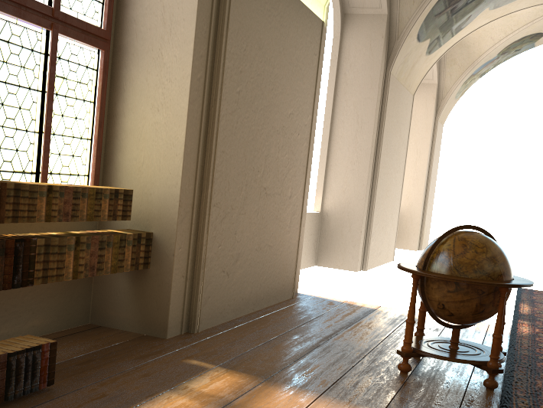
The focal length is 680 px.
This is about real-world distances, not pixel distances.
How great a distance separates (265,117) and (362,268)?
6.93 metres

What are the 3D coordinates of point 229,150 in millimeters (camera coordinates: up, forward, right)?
(569, 7319, -453)

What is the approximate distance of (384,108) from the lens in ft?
46.8

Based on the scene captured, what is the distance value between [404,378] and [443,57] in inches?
646

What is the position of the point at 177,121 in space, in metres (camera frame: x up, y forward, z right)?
(0.79, 6.62, -0.91)

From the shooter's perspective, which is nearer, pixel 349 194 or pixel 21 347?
pixel 21 347

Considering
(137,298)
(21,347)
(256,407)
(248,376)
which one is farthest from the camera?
(137,298)

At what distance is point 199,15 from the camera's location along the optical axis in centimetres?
659

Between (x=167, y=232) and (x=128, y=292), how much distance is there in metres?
0.77

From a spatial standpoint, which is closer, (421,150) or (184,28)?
(184,28)

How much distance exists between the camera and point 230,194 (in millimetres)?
7474

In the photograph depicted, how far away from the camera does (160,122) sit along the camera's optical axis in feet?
21.9

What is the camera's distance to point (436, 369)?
653 centimetres

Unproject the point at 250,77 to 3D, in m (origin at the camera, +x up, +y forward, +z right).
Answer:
(1.40, 7.64, -0.23)

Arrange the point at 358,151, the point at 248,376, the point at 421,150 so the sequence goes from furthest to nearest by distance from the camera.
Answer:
the point at 421,150
the point at 358,151
the point at 248,376

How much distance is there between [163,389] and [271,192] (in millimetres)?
3979

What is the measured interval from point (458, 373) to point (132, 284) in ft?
10.9

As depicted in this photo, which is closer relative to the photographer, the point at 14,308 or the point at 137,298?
the point at 14,308

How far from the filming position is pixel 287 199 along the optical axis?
922 centimetres

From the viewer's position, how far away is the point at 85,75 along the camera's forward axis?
650 centimetres

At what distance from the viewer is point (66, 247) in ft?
18.0

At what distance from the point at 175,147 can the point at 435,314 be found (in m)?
2.97

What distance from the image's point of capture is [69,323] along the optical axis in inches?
262
